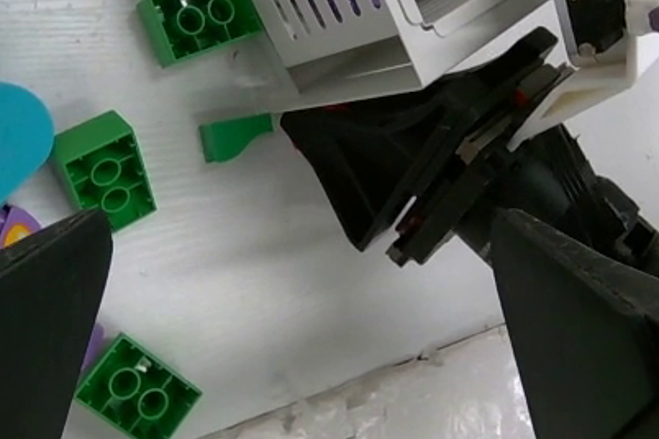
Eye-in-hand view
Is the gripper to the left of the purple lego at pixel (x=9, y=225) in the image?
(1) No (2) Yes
(1)
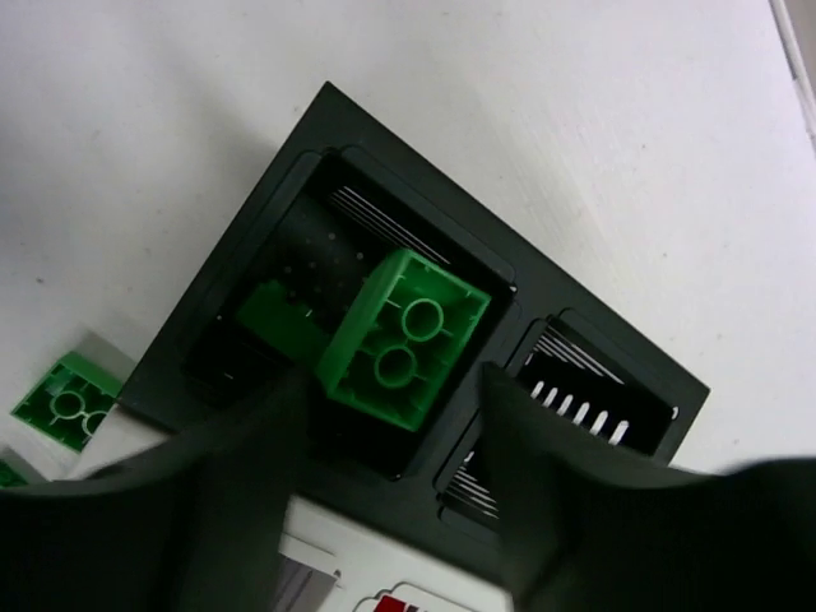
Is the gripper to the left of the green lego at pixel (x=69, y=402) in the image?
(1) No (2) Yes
(1)
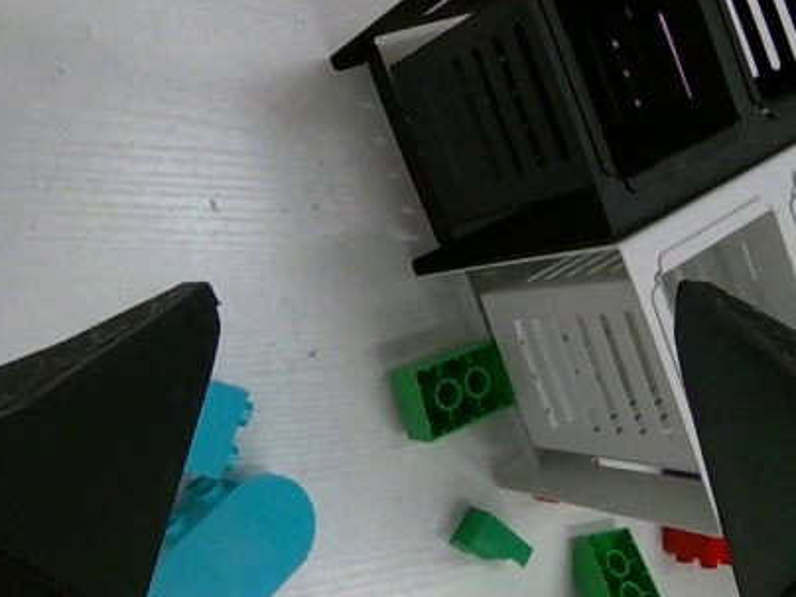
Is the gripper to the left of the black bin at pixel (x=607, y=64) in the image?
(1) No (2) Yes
(2)
